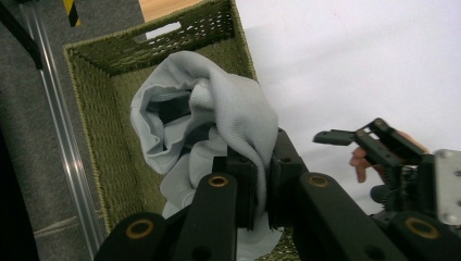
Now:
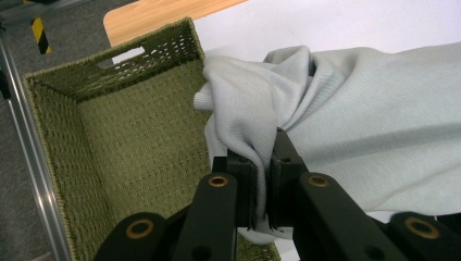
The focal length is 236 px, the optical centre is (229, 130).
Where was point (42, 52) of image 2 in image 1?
[72, 25]
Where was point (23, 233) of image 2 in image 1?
[53, 196]
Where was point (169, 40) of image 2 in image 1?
[206, 16]
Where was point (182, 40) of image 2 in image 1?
[219, 17]
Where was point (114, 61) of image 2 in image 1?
[148, 36]
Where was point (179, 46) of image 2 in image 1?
[216, 23]
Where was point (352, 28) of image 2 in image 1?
[403, 12]
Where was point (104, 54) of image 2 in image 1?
[142, 28]
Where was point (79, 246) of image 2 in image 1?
[112, 215]
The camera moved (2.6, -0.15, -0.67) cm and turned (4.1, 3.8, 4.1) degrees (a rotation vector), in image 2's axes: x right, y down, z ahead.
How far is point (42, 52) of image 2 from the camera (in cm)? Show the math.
In image 1: (72, 25)
Lens distortion: small
With the camera's turn undone = (72, 25) rotated by (-4.1, -3.8, -4.1) degrees = (46, 52)
Disparity in x = 46 - 42 = 4 px, too small to triangulate
Depth by eye ~ 110.7 cm
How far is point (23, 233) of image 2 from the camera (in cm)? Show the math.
In image 1: (53, 196)
Lens distortion: small
With the camera's turn undone = (53, 196) rotated by (-4.1, -3.8, -4.1) degrees = (29, 233)
Disparity in x = 29 - 23 = 6 px, too small to triangulate
Depth by eye ~ 104.5 cm
